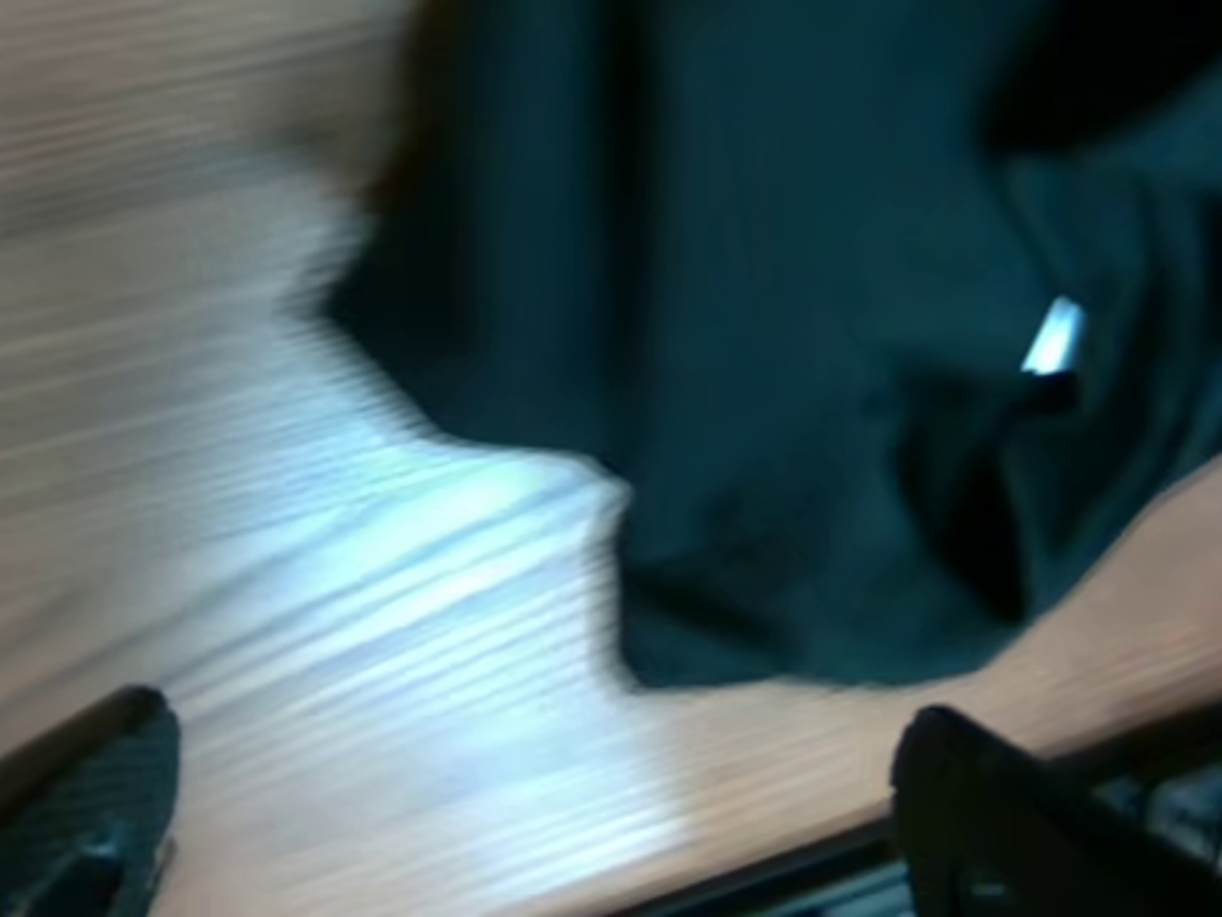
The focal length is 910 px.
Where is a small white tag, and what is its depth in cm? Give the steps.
Pixel: (1058, 334)
Endpoints: (1043, 373), (1077, 306)
Apparent span = √((1077 - 1043)² + (373 - 306)²) = 75 px
Actual span ≈ 1.9 cm
Distance = focal length × actual span / apparent span = 910 × 1.9 / 75 = 23.1 cm
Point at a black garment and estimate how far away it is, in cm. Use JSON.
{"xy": [809, 135], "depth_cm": 19.7}
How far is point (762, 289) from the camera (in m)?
0.208
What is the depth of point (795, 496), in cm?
23.8
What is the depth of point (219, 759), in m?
0.258
